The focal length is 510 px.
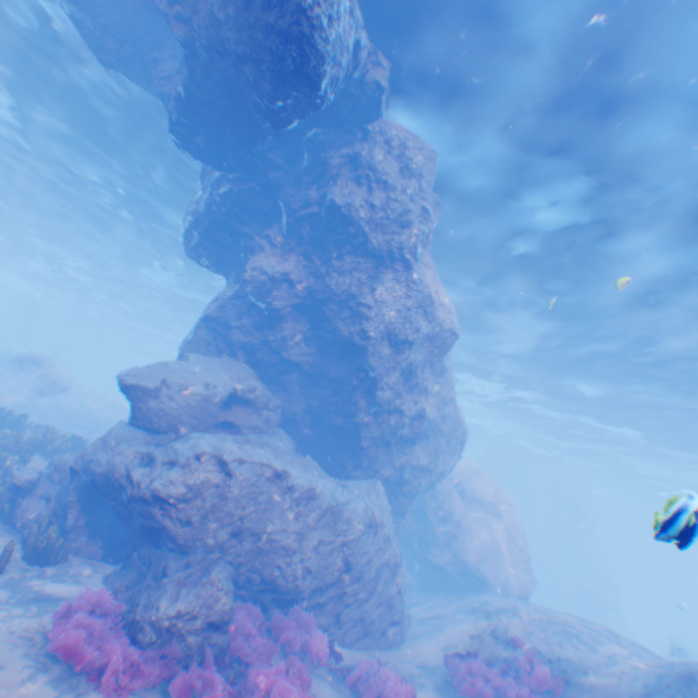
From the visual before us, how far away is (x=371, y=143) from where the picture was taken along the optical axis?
1246 cm

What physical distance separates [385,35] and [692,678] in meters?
14.6

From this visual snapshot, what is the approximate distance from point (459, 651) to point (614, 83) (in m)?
12.9

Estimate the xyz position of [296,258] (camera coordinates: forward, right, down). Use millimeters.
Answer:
(13466, -1424, -2470)

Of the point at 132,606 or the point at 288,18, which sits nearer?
the point at 288,18

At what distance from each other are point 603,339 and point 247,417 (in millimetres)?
16698

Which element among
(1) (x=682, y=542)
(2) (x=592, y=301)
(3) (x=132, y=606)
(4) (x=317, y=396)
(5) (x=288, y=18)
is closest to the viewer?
(1) (x=682, y=542)

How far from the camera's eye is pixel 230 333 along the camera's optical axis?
14.1m

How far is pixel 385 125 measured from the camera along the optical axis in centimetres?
1254

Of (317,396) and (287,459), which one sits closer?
(287,459)

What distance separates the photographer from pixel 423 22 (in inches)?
409

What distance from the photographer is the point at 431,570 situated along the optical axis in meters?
20.9

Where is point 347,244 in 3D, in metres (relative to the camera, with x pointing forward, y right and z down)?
(12.87, -0.06, -2.73)

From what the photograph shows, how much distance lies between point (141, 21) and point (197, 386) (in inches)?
365

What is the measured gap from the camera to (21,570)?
9743mm

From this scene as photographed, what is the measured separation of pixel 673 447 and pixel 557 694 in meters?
28.6

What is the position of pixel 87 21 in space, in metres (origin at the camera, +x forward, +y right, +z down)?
(11.67, -6.43, -8.07)

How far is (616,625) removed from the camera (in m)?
39.7

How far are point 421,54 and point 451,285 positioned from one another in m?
11.8

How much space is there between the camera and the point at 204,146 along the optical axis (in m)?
12.3

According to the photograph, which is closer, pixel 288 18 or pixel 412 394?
pixel 288 18

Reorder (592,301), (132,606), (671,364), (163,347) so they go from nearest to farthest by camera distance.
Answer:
1. (132,606)
2. (592,301)
3. (671,364)
4. (163,347)

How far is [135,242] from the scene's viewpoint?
96.0ft
